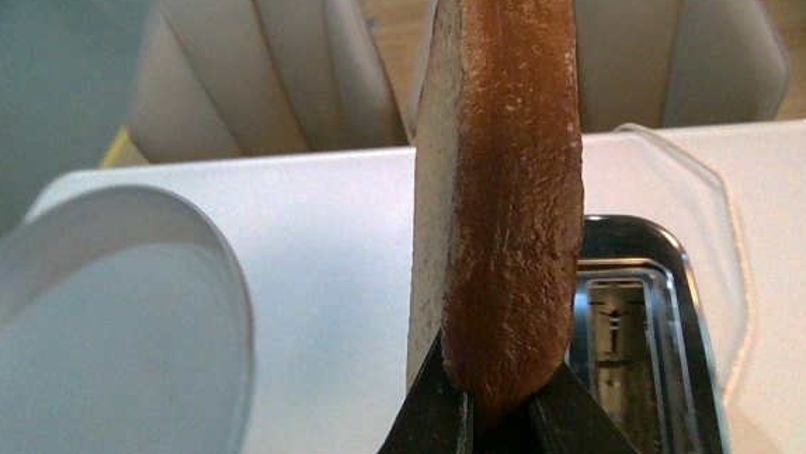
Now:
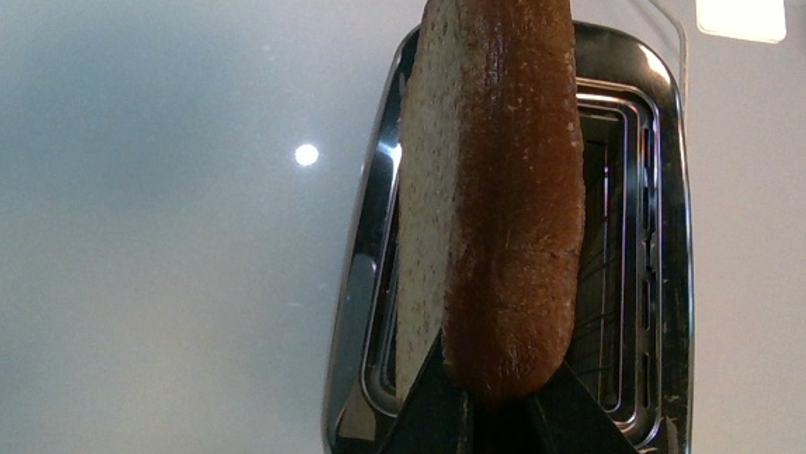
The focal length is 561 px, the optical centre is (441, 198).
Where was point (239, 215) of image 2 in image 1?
[380, 394]
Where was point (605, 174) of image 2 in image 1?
[644, 328]
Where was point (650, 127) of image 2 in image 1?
[666, 286]
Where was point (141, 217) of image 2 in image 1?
[308, 405]
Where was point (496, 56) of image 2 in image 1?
moved
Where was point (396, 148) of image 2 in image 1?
hidden
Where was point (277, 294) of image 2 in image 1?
out of view
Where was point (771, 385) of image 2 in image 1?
out of view
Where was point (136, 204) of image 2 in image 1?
[305, 395]
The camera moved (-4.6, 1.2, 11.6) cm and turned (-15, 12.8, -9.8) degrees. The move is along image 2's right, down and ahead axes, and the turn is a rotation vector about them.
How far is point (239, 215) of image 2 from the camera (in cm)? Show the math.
In image 1: (380, 394)
Lens distortion: small
Without the rotation = (380, 394) rotated by (15, -12.8, 9.8) degrees = (234, 222)
Parallax in y = 222 - 215 = 7 px, too small to triangulate
Depth ~ 45.3 cm
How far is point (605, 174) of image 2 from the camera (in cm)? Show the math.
In image 1: (644, 328)
Lens distortion: small
Without the rotation = (644, 328) rotated by (15, -12.8, 9.8) degrees = (496, 196)
Parallax in x = 496 - 605 = -109 px
Pixels from centre = 496 - 441 = 55 px
Depth = (focal length * move right - pixels from centre * move ahead) / parallax = (561 * (-4.6) - 55 * 11.6) / (-109) = (-2580.6 - 638) / (-109) = -3218.6 / (-109) = 29.5 cm
